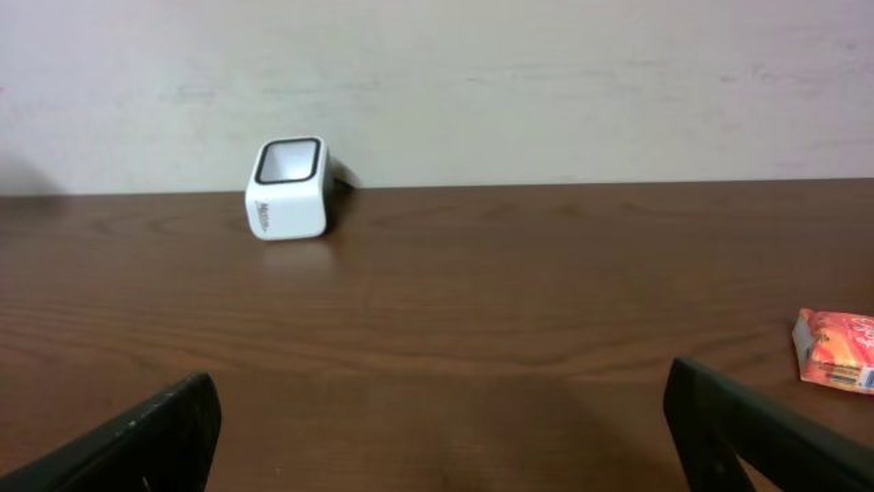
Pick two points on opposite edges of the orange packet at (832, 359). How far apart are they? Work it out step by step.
Physical size ≈ 5.4 cm
Endpoints: (830, 388), (837, 311)
Size in pixels = sqrt((837 - 830)^2 + (388 - 311)^2) = 77 px
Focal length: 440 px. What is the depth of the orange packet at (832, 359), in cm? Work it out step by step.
Distance = focal length * physical size / size in pixels = 440 * 5.4 / 77 = 30.9 cm
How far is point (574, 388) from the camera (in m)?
0.307
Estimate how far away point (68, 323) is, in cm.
40.5
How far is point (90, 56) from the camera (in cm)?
56.8
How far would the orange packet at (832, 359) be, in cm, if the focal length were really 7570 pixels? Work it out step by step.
Distance = focal length * physical size / size in pixels = 7570 * 5.4 / 77 = 530.9 cm
